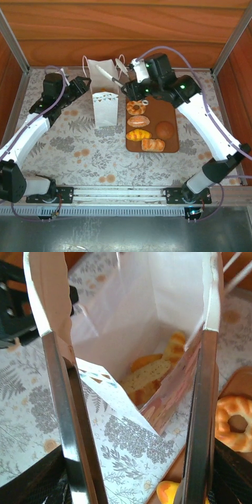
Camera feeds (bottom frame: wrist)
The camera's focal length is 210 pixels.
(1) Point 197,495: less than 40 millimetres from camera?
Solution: No
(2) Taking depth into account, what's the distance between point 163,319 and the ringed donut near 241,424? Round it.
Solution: My estimate is 26 centimetres.
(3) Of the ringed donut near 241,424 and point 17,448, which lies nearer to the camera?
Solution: Looks like the ringed donut near 241,424.
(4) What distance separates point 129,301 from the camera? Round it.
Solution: Its depth is about 30 centimetres.
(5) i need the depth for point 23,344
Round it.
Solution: Approximately 26 centimetres.
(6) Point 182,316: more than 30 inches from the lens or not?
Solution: No
